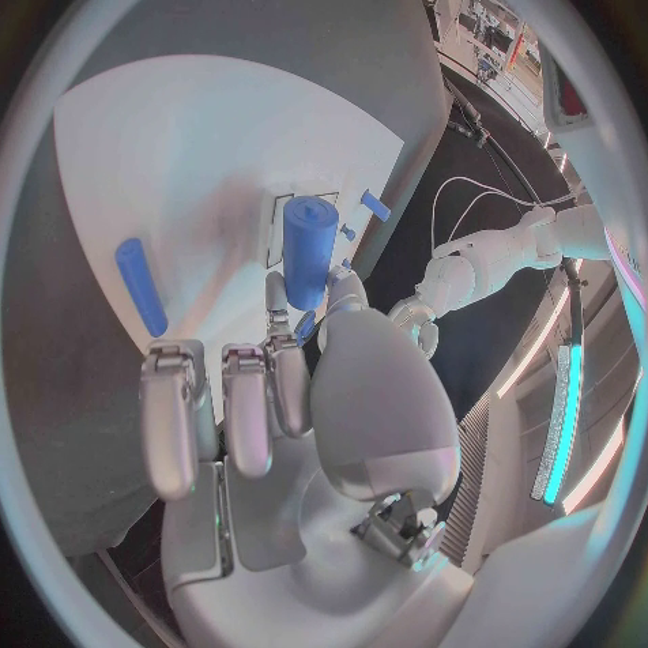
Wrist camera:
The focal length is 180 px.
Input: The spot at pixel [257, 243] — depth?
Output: about 5.5 inches
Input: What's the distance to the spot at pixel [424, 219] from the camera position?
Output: about 24.1 inches
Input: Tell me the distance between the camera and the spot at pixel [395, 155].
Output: about 9.9 inches
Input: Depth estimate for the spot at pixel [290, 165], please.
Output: about 4.6 inches
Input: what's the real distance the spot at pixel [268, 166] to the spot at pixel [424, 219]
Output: about 27.7 inches
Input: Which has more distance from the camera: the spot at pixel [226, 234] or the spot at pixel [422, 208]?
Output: the spot at pixel [422, 208]
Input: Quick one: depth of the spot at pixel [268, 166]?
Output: about 4.1 inches
